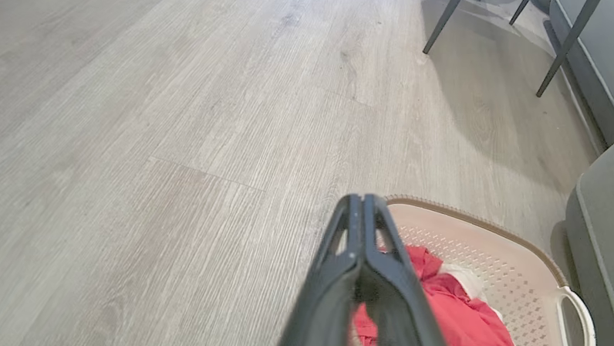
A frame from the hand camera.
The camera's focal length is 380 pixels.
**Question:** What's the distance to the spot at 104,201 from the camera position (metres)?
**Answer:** Around 0.578 metres.

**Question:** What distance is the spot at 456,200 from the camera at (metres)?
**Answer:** Around 0.711 metres.

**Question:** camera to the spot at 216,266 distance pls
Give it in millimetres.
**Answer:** Around 545 millimetres.

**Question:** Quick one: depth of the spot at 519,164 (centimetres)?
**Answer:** Around 82.1 centimetres.

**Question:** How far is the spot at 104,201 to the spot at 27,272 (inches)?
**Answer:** Around 4.8 inches.

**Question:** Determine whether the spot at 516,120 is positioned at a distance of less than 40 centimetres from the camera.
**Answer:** No.

